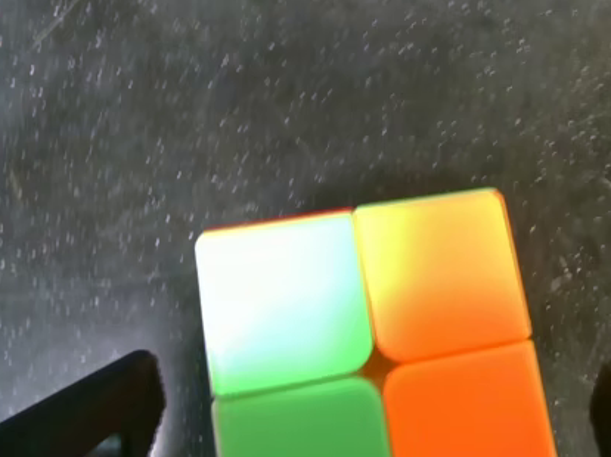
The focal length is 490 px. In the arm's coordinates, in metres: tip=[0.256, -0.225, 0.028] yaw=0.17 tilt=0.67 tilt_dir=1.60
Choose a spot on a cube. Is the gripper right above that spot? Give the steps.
Cube: pixel (369, 322)
Spot straight below the gripper: (379, 365)
Gap right in the picture ≈ -0.005 m
Gap up in the picture ≈ 0.010 m
Picture right, in the arm's axes = (cos(yaw), sin(yaw)) = (cos(0.17), sin(0.17)) = (0.986, 0.169)
Picture up, in the arm's axes = (-sin(yaw), cos(yaw)) = (-0.169, 0.986)
Move = gap right × picture right + gap up × picture up = -0.005 × (0.986, 0.169) + 0.010 × (-0.169, 0.986) = (-0.007, 0.009) m
Goal = tip + move = (0.256, -0.225) + (-0.007, 0.009) = (0.249, -0.216) m
Distance to move = √((-0.007)² + 0.009²) = 0.011 m
Lined up (within 0.02 m)? 0.011 < 0.02, so yes
